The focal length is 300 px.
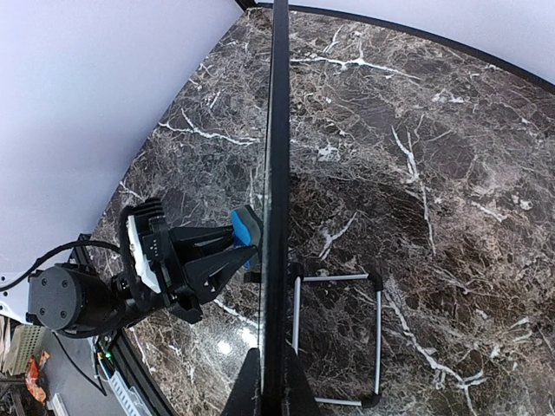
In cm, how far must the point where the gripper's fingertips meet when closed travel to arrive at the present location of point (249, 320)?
29.8

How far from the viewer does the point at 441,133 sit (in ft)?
1.044

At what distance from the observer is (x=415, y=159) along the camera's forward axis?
1.077 feet

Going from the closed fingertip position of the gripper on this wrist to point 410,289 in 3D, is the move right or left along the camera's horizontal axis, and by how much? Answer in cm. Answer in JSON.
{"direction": "right", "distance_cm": 15.4}

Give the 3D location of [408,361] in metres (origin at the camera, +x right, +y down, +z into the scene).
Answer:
(0.150, 0.166, 0.270)

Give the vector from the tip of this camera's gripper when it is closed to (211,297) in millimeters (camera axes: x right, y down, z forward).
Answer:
(-63, 44, 213)

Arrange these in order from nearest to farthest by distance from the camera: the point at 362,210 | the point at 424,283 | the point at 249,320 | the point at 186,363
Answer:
the point at 424,283, the point at 362,210, the point at 249,320, the point at 186,363

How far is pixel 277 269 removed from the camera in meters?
0.080

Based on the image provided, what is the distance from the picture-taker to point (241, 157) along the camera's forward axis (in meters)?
0.460

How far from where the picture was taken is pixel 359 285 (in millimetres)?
322

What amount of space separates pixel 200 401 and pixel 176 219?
300 millimetres

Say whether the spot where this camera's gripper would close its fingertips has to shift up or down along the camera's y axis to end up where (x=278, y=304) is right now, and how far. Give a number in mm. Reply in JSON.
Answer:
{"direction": "up", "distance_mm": 26}

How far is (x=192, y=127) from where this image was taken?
542 mm

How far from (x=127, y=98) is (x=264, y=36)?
0.322m

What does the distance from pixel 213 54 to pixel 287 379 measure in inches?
26.11

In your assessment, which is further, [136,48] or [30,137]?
[136,48]

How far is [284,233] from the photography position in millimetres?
83

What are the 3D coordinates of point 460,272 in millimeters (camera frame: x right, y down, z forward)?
(205, 69, 270)

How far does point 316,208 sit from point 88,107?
50.9 cm

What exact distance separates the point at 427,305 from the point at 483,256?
0.082m

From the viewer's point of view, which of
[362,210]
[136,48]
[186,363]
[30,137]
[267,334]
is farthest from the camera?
[136,48]

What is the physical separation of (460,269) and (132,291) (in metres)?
0.347

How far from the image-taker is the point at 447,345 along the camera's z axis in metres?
0.254

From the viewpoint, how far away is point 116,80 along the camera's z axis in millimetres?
535

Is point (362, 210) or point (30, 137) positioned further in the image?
point (30, 137)

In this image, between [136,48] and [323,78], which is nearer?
[323,78]

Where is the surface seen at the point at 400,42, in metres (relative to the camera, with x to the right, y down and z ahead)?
(0.201, -0.255, 0.379)
